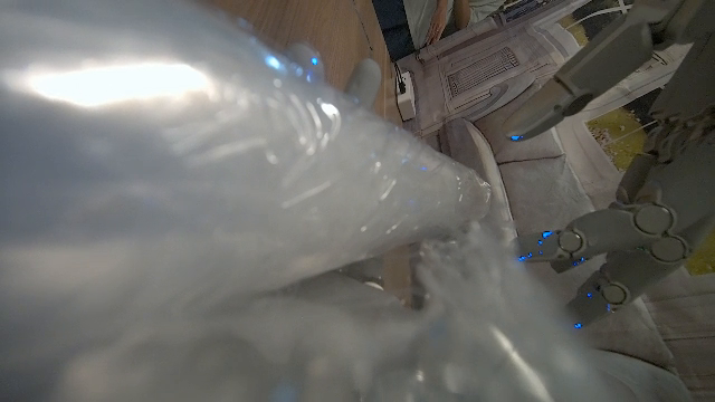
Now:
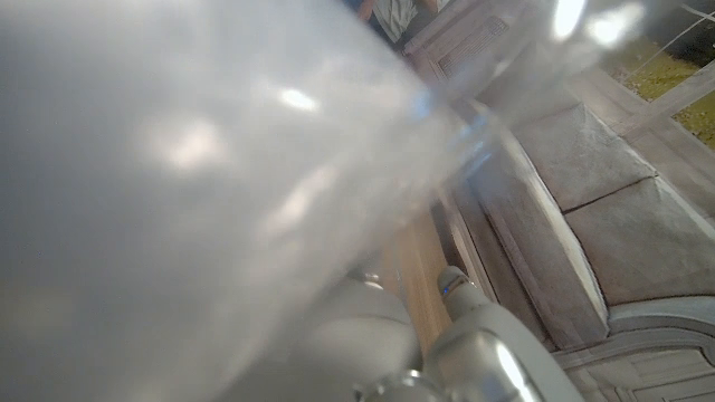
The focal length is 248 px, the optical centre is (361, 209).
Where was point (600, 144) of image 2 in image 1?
[570, 197]
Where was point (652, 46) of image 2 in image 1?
[635, 121]
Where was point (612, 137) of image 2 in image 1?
[581, 194]
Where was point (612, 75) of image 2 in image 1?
[596, 137]
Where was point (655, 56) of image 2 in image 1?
[635, 131]
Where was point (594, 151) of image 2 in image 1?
[564, 202]
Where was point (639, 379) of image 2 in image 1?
out of view
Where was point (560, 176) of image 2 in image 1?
[528, 217]
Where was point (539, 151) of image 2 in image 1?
[516, 189]
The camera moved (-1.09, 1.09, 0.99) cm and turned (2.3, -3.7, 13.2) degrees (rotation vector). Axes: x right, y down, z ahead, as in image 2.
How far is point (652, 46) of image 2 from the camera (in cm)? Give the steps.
In image 1: (635, 121)
Lens distortion: small, but non-square pixels can throw off triangulation
Depth by eye: about 47.1 cm
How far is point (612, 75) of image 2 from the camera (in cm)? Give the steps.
In image 1: (596, 137)
Lens distortion: small, but non-square pixels can throw off triangulation
Depth by eye: about 50.8 cm
